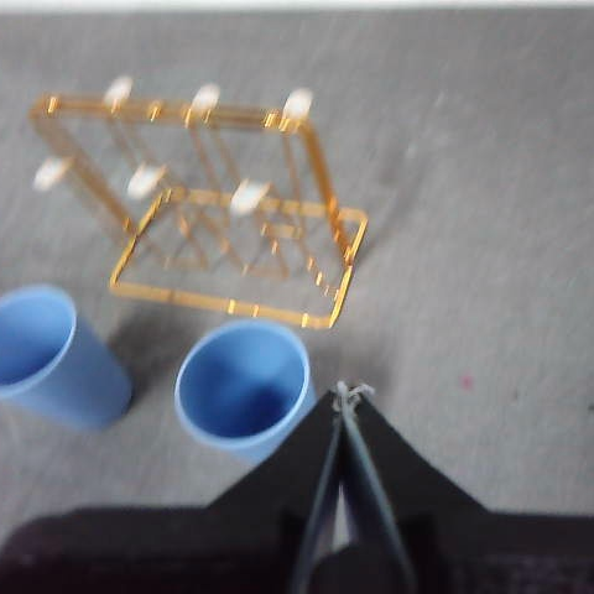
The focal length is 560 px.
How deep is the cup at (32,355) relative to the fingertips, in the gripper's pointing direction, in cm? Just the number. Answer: 28.6
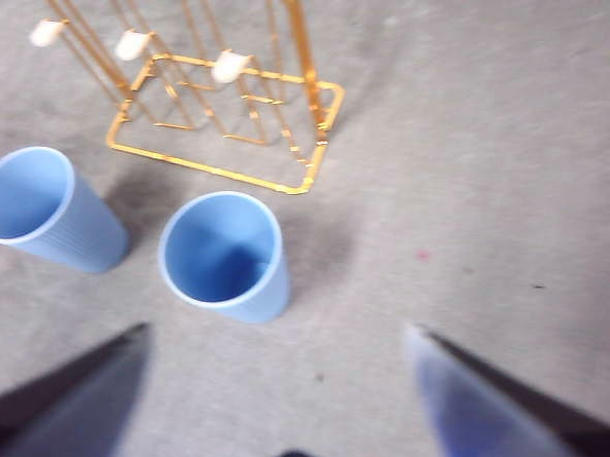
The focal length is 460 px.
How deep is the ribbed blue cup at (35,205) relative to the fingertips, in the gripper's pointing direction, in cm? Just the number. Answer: 29.0
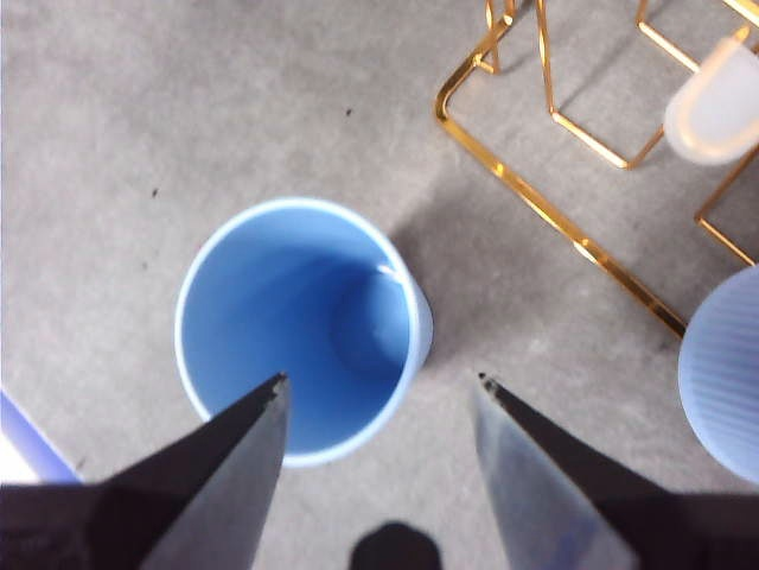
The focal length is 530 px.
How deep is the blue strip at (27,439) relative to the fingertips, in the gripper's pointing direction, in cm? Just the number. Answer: 16.1
